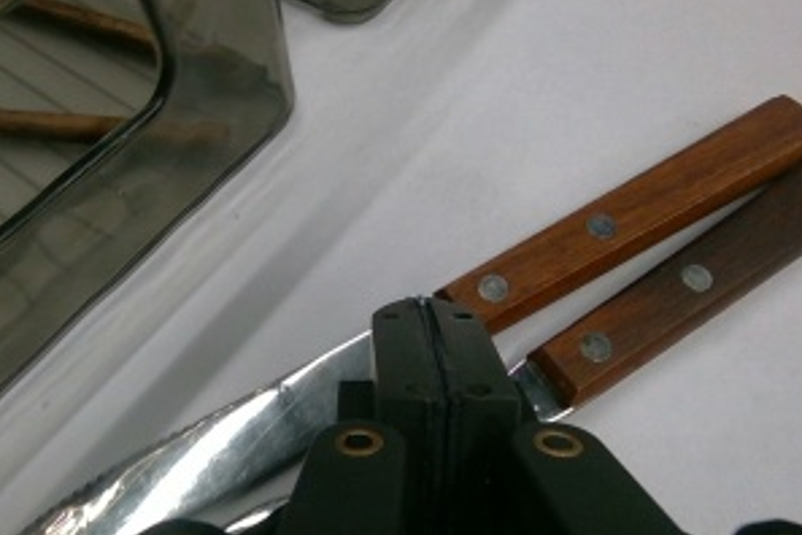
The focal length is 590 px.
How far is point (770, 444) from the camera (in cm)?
10.9
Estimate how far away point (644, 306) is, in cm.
11.3
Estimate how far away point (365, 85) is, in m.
0.154
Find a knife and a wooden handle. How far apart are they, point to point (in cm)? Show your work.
Knife: pixel (249, 439), depth ≈ 9.1 cm
Wooden handle: pixel (776, 133), depth ≈ 13.0 cm
Gap in the image plane ≈ 12.5 cm
Depth gap = 13.0 - 9.1 = 3.9 cm
Total distance = √(gap in the image plane² + depth gap²) = √(12.5² + 3.9²) = 13.1 cm
